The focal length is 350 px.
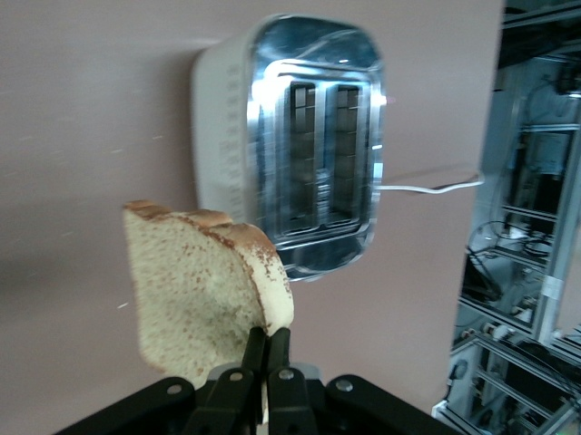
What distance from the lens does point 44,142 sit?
0.36m

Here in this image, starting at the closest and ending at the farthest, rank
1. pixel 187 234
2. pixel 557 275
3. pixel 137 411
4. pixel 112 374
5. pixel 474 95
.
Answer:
pixel 137 411 < pixel 187 234 < pixel 112 374 < pixel 474 95 < pixel 557 275

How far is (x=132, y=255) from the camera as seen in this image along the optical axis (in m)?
0.20

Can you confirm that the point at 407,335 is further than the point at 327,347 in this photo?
Yes

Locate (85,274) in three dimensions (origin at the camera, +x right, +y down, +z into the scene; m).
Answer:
(-0.246, 0.066, 0.414)

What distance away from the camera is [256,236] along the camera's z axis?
0.16 metres

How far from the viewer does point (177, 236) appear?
7.37 inches

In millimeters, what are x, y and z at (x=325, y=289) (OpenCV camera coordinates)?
(58, 126, 626)

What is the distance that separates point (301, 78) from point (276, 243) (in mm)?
149

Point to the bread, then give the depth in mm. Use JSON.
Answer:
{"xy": [201, 290], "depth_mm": 182}

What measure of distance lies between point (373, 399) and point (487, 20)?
31.83 inches

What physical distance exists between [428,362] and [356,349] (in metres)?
0.28

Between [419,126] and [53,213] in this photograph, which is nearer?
[53,213]

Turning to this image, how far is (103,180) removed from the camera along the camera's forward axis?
0.40 metres

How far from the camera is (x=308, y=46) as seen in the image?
296 mm

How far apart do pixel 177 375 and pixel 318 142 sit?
0.743ft

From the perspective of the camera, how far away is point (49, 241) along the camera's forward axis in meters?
0.39

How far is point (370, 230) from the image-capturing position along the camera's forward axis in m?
0.40
